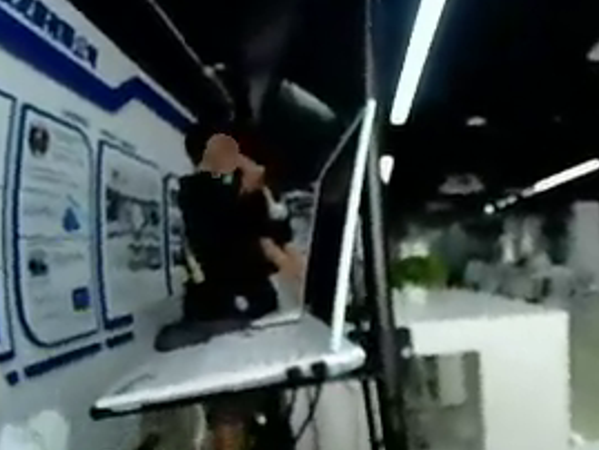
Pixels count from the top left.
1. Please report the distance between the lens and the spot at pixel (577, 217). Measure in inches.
About 170 inches.
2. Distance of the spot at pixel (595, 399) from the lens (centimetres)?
About 252 centimetres.
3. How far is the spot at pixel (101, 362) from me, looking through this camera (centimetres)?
About 243 centimetres.
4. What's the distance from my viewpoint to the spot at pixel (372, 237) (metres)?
About 0.55 metres.
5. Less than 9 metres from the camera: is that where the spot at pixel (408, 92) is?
Yes.
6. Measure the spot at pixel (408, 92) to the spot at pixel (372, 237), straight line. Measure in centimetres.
About 376 centimetres.
